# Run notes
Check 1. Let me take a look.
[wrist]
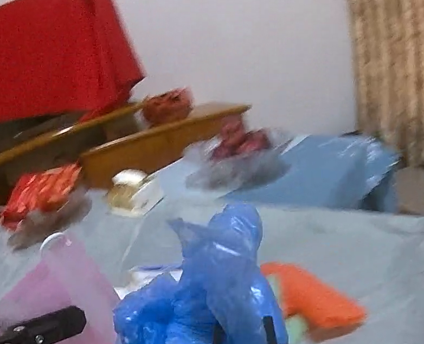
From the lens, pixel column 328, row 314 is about 29.2 centimetres away.
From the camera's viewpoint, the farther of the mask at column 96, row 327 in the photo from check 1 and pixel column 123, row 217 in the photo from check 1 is pixel column 123, row 217 in the photo from check 1.
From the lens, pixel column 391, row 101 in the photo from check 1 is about 211.7 centimetres away.
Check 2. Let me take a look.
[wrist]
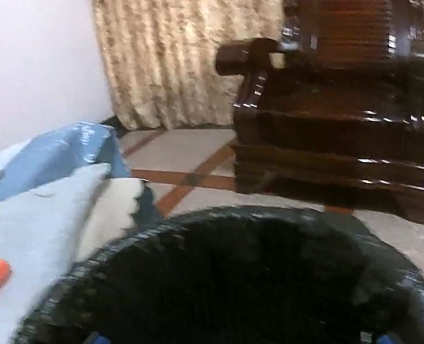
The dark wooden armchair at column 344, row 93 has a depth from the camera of 132.6 centimetres.
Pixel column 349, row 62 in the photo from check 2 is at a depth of 142.7 centimetres.
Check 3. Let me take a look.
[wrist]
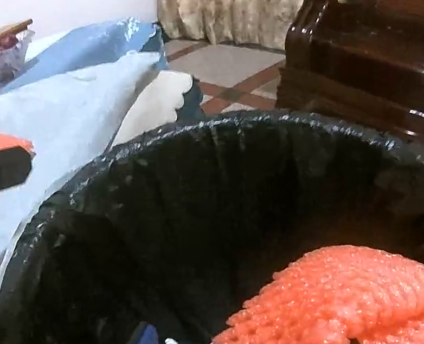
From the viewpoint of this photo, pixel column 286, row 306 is 11.3 centimetres away.
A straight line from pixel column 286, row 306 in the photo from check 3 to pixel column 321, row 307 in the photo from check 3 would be 1.5 centimetres long.
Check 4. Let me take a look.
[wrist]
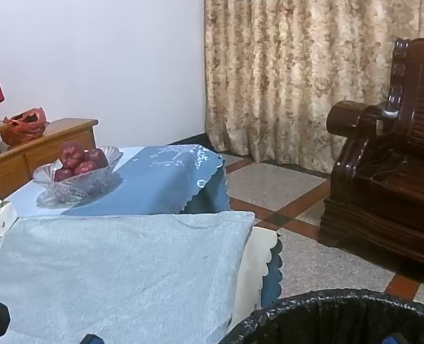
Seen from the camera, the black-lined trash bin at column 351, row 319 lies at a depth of 36.9 centimetres.
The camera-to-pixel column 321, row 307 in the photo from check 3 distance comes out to 10.2 centimetres.
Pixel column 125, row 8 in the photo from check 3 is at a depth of 218.9 centimetres.
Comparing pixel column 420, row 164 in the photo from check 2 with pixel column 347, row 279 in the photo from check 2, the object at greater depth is pixel column 420, row 164 in the photo from check 2.
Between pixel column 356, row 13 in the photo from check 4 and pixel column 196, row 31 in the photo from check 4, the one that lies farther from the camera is pixel column 196, row 31 in the photo from check 4.
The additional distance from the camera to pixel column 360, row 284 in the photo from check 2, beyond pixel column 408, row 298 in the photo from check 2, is 4.0 centimetres.
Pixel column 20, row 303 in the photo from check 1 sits 16.5 centimetres from the camera.
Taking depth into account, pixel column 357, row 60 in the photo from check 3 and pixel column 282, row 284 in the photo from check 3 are 105.6 centimetres apart.
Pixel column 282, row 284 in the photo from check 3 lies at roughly 12.8 centimetres from the camera.
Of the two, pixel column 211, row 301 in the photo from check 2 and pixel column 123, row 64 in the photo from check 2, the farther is pixel column 123, row 64 in the photo from check 2.
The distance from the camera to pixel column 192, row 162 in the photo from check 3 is 29.2 centimetres.
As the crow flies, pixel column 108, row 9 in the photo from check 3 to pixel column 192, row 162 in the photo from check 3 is 226.2 centimetres.
